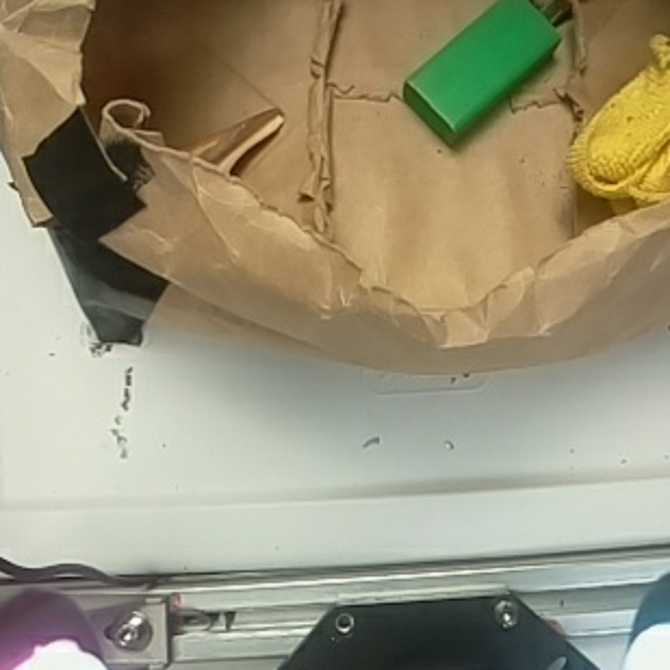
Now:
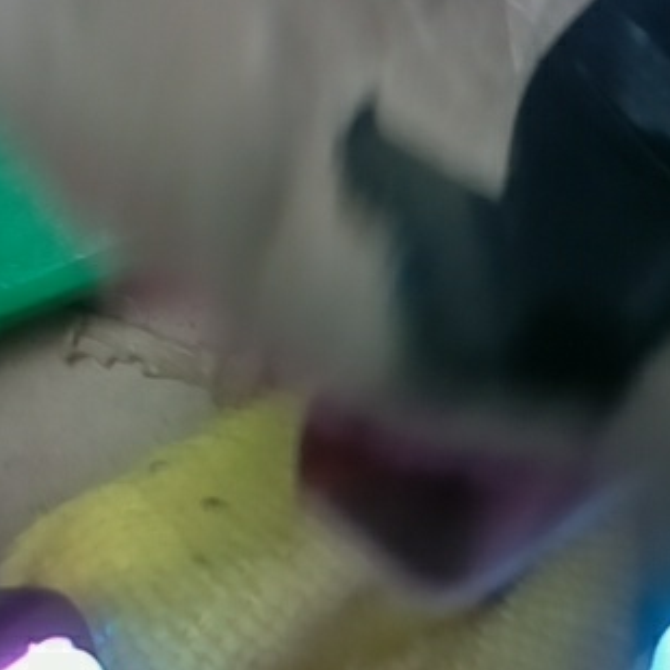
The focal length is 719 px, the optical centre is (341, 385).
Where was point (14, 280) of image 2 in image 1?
[507, 75]
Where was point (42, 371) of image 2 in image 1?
[509, 115]
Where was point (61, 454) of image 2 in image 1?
[525, 137]
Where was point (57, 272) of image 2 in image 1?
[517, 69]
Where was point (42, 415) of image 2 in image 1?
[514, 128]
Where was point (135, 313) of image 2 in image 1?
[530, 87]
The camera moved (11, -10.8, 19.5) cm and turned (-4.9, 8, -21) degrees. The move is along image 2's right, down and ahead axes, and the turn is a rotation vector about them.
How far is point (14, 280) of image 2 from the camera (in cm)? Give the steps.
In image 1: (507, 75)
Lens distortion: small
Corrected for the turn = (507, 75) rotated by (4.9, -8, 21) degrees = (521, 76)
Shift in x = 521 − 14 = 507 px
Pixels from centre = 521 − 341 = 180 px
Depth = (focal length × move right − pixels from centre × move ahead) / shift = (719 × 11 − 180 × 19.5) / 507 = (7909 − 3510) / 507 = 4399 / 507 = 8.7 cm
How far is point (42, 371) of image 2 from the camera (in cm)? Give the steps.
In image 1: (509, 115)
Lens distortion: small
Corrected for the turn = (509, 115) rotated by (4.9, -8, 21) degrees = (508, 115)
Shift in x = 508 − 42 = 466 px
Pixels from centre = 508 − 341 = 167 px
Depth = (focal length × move right − pixels from centre × move ahead) / shift = (719 × 11 − 167 × 19.5) / 466 = (7909 − 3256.5) / 466 = 4652.5 / 466 = 10.0 cm
